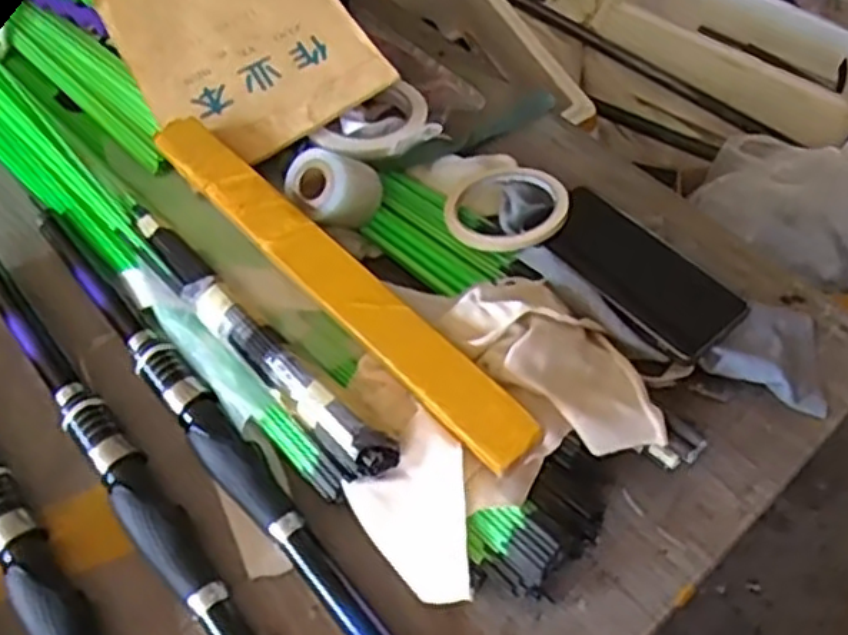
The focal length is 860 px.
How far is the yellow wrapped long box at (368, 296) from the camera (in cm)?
58.5
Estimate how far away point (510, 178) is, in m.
0.651
